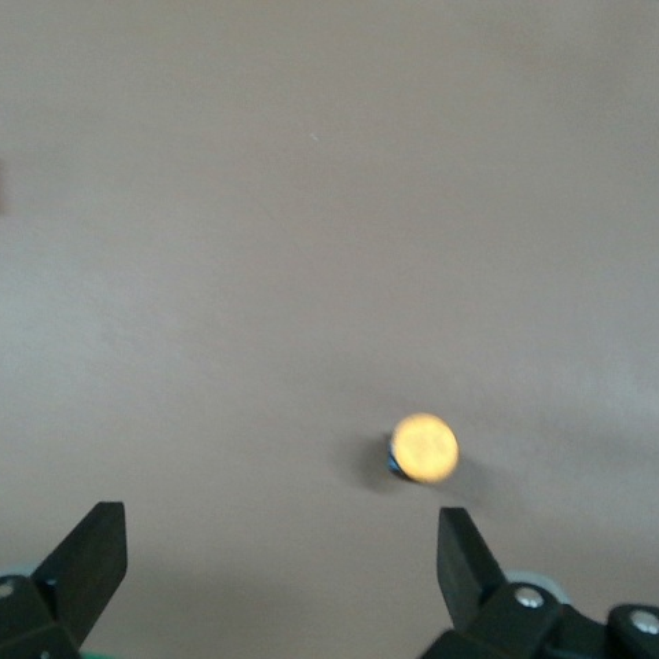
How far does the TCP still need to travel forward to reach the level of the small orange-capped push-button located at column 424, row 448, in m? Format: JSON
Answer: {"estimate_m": 0.130}
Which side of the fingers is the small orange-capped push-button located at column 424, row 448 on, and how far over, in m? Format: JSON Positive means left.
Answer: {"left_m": -0.070}
